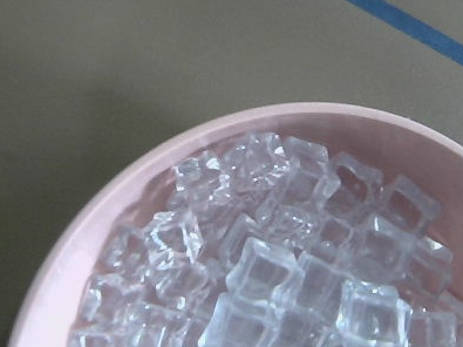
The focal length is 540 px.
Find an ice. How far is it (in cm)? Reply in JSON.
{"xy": [264, 270], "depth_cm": 22.6}
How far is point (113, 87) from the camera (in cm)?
27.2
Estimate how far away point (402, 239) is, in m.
0.235
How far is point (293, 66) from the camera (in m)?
0.284
